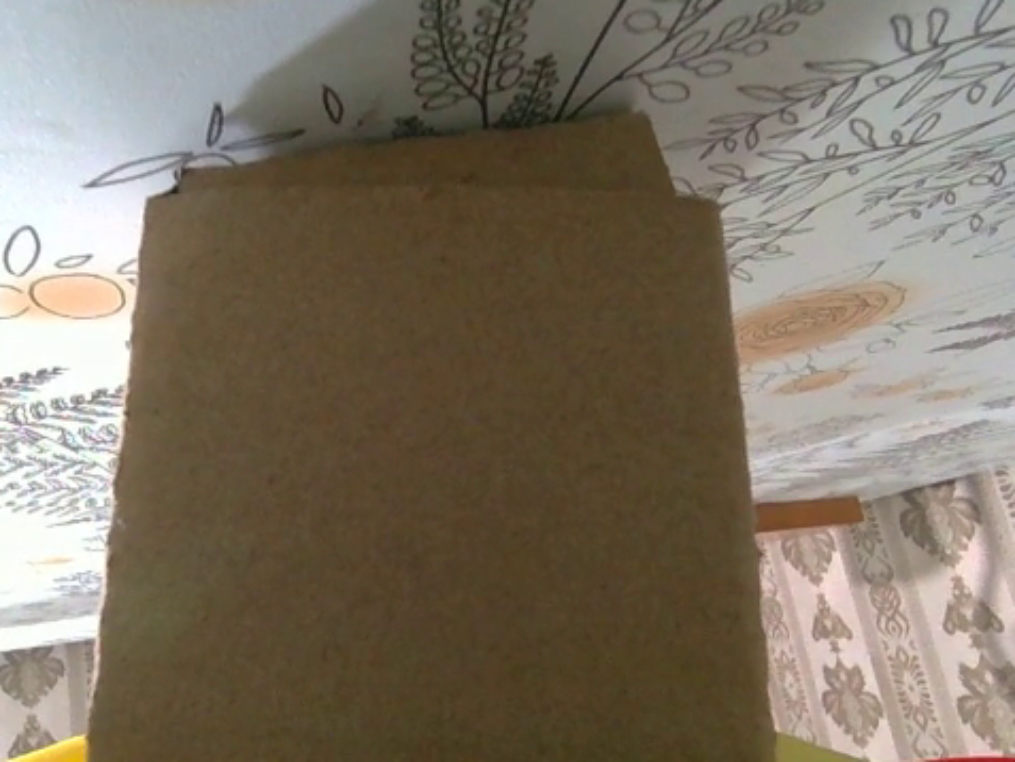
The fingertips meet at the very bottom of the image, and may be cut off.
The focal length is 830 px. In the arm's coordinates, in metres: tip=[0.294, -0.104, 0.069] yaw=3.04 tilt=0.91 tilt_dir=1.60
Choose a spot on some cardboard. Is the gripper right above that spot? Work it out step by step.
Cardboard: at (435, 686)
Going straight down, the gripper lands at: (321, 276)
Error right in the picture ≈ 0.003 m
Error up in the picture ≈ 0.037 m (measured in the arm's xy plane; from this camera angle, the point appears below the landing spot)
Picture right, in the arm's axes = (cos(yaw), sin(yaw)) = (cos(3.04), sin(3.04)) = (-0.995, 0.101)
Picture up, in the arm's axes = (-sin(yaw), cos(yaw)) = (-0.101, -0.995)
Move = error right * picture right + error up * picture up = 0.003 * (-0.995, 0.101) + 0.037 * (-0.101, -0.995) = (-0.007, -0.037) m
New position = tip + move = (0.294, -0.104) + (-0.007, -0.037) = (0.287, -0.141) m
Length of the move = sqrt((-0.007)^2 + (-0.037)^2) = 0.038 m
Lined up (within 0.02 m)? 0.038 >= 0.02, so no
